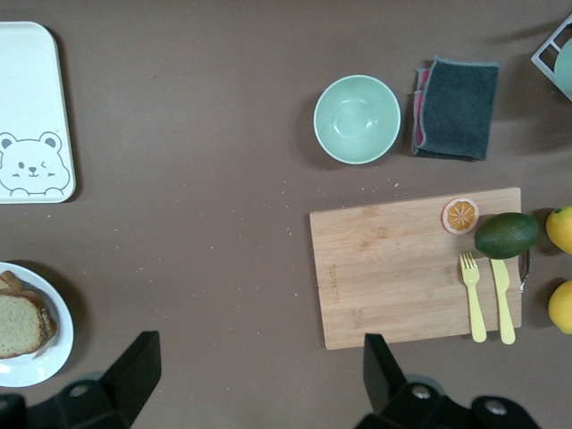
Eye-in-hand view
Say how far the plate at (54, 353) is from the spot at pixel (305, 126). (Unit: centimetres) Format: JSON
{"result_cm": 56.7}
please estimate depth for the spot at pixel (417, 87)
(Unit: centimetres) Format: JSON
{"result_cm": 51.2}
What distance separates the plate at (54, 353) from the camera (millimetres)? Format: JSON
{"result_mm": 583}
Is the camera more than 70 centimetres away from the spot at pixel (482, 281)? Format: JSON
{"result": false}
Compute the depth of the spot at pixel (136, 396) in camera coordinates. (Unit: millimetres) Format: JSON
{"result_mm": 126}
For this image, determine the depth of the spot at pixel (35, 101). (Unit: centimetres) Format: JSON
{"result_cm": 53.5}
